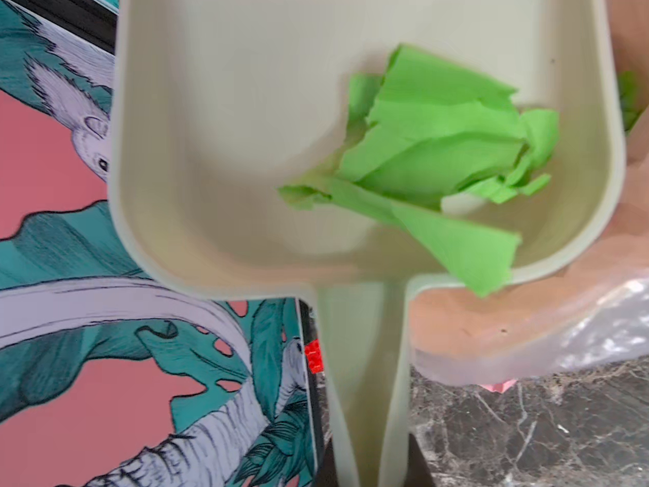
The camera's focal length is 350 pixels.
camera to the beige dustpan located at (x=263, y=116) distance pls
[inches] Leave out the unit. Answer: 4.4
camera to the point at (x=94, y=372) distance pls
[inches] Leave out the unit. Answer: 13.7
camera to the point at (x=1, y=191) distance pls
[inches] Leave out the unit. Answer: 13.4
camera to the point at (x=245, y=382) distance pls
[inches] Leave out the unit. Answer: 18.3
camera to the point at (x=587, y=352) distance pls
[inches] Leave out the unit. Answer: 3.4
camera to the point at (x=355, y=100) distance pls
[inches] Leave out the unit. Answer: 4.2
